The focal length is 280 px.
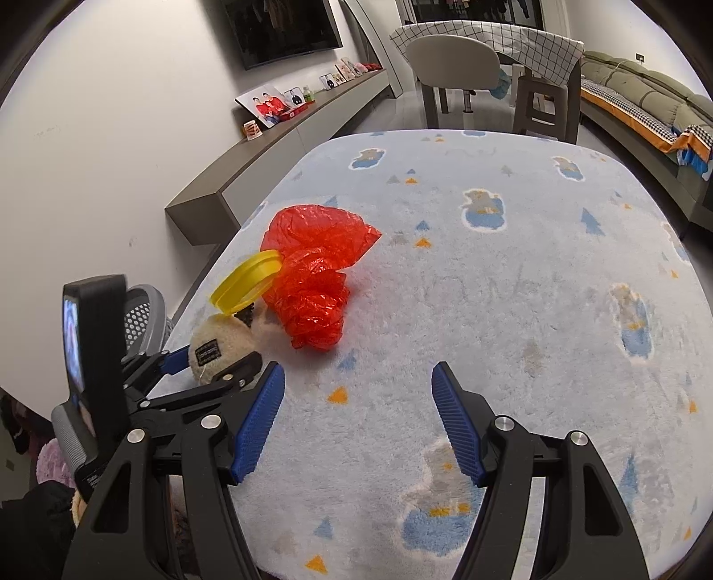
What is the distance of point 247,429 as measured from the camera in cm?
7.4

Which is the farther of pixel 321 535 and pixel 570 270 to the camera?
pixel 570 270

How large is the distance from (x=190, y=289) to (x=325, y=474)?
3.396 ft

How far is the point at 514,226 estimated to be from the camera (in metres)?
0.262

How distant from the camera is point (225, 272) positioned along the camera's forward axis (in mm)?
328

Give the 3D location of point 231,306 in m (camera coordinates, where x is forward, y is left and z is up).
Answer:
(0.211, 0.105, -0.002)

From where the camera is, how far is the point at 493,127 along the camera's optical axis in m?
1.590

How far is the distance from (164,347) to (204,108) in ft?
3.690

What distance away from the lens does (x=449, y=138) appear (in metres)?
0.428

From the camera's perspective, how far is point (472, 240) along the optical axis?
26.2cm

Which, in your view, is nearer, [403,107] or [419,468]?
[419,468]

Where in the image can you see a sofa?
[645, 84]

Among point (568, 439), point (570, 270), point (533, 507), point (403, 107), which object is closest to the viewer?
point (568, 439)

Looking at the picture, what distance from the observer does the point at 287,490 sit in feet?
0.531

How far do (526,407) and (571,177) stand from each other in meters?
0.371

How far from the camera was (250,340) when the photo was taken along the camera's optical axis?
0.209 m

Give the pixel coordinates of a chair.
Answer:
(450, 58)

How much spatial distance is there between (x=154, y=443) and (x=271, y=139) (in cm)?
111.7

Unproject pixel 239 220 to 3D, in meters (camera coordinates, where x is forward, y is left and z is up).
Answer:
(0.793, 0.379, 0.272)

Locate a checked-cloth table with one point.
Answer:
[526,40]
